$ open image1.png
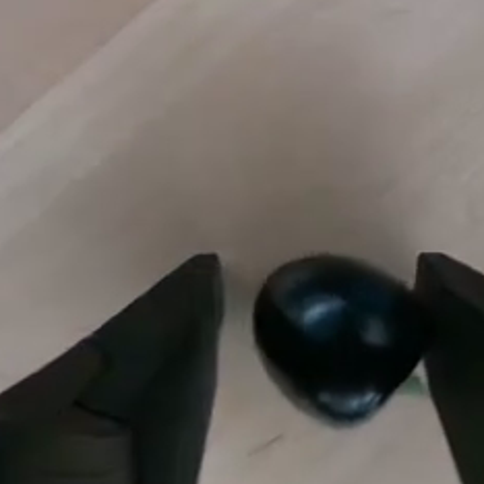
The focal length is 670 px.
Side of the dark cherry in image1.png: right.
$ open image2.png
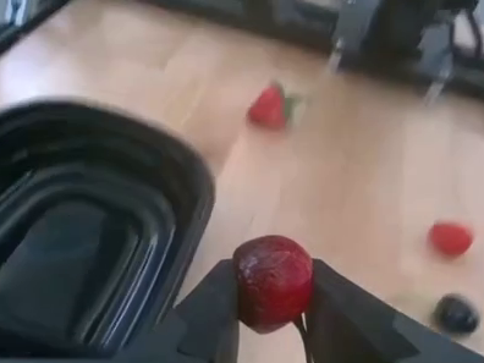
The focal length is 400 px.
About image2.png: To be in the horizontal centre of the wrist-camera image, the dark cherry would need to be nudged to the left.
